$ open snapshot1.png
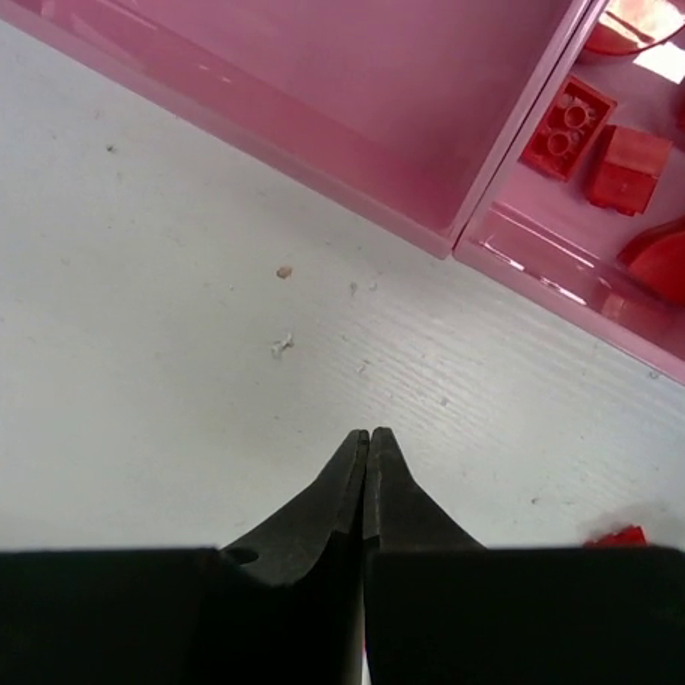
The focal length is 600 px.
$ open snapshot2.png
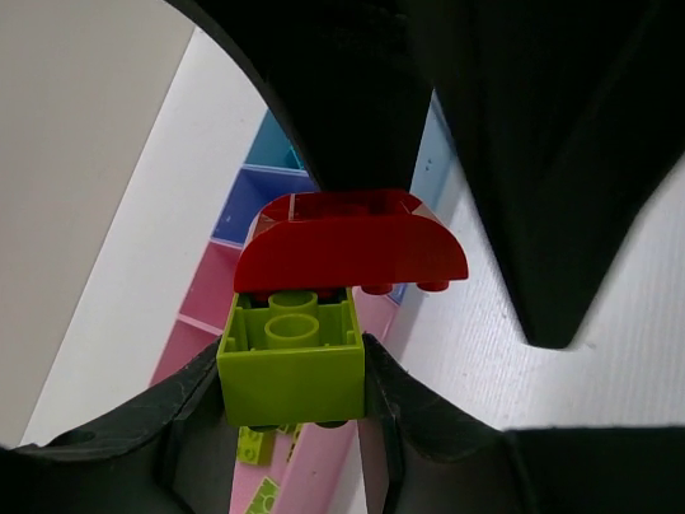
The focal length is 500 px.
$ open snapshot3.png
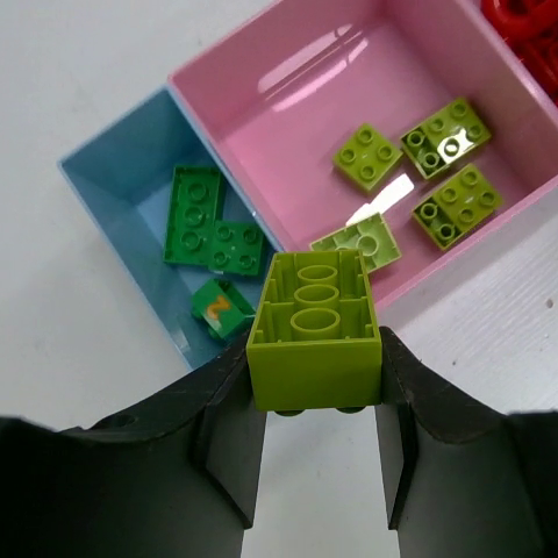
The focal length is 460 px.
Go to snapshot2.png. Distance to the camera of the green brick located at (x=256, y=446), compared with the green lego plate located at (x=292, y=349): farther.
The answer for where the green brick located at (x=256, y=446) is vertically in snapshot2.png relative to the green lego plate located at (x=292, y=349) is down.
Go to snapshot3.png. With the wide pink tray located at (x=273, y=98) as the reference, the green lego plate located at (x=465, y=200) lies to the right in the picture.
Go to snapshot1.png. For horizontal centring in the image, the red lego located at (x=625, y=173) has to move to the left.
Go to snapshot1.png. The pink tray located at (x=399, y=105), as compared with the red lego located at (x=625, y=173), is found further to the left in the image.
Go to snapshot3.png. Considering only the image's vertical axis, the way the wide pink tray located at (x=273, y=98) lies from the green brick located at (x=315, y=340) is up.
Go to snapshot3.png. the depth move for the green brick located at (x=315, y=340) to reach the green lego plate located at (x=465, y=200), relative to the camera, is farther
